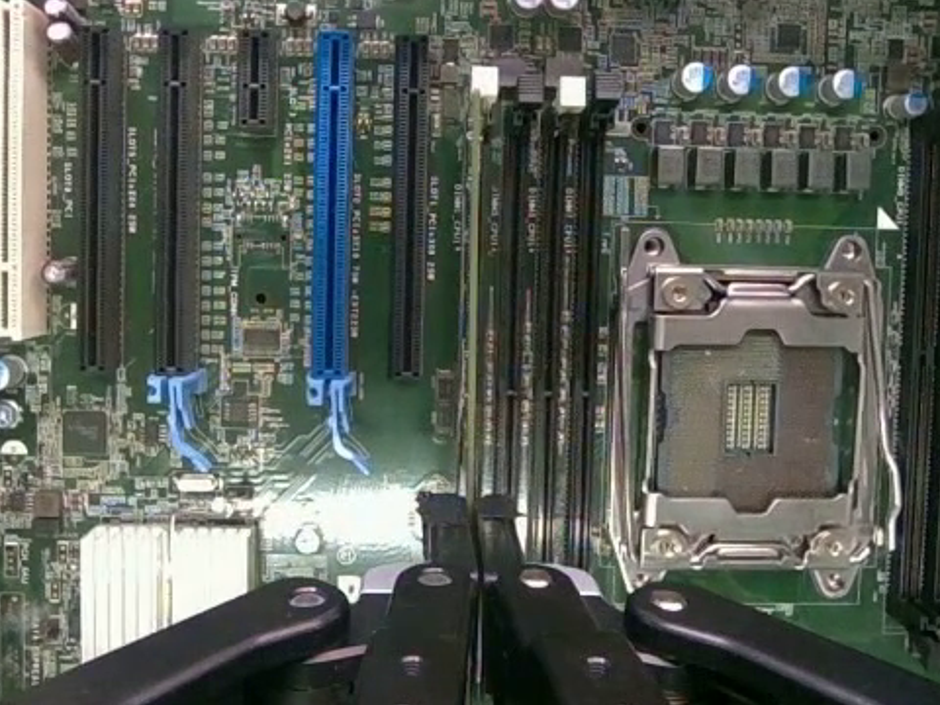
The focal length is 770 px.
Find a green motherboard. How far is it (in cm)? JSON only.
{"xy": [733, 153], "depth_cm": 21.0}
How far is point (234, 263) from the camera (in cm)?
21.0
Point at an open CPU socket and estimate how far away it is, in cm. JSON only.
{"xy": [752, 410], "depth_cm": 21.4}
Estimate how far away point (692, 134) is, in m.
0.21
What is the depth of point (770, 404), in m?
0.21
